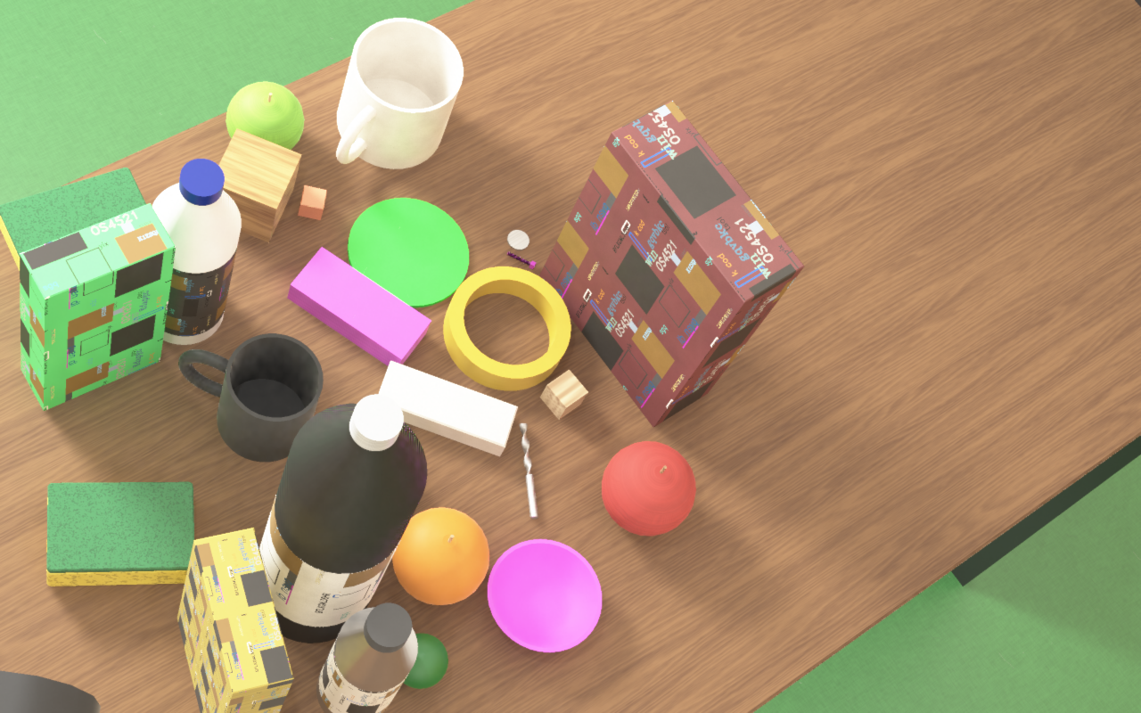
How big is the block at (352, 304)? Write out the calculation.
Real size ≈ 10.7 cm
Opposite edges: (302, 270), (415, 347)
Size in the image = sqrt((415 - 302)^2 + (347 - 270)^2) = 137 px
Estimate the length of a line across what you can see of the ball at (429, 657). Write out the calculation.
Real size ≈ 3.7 cm
Opposite edges: (421, 688), (435, 637)
Size in the image = sqrt((435 - 421)^2 + (688 - 637)^2) = 53 px
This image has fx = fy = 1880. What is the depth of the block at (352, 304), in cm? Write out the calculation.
Distance from the camera = focal length * real size / size in the image = 1880 * 10.7 / 137 = 146.8 cm
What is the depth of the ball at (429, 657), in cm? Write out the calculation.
Distance from the camera = focal length * real size / size in the image = 1880 * 3.7 / 53 = 131.2 cm
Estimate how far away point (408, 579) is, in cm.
136.0
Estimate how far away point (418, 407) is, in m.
1.44
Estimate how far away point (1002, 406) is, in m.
1.61
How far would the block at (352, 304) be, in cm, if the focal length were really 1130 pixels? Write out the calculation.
Distance from the camera = focal length * real size / size in the image = 1130 * 10.7 / 137 = 88.3 cm
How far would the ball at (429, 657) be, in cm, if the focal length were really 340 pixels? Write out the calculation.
Distance from the camera = focal length * real size / size in the image = 340 * 3.7 / 53 = 23.7 cm
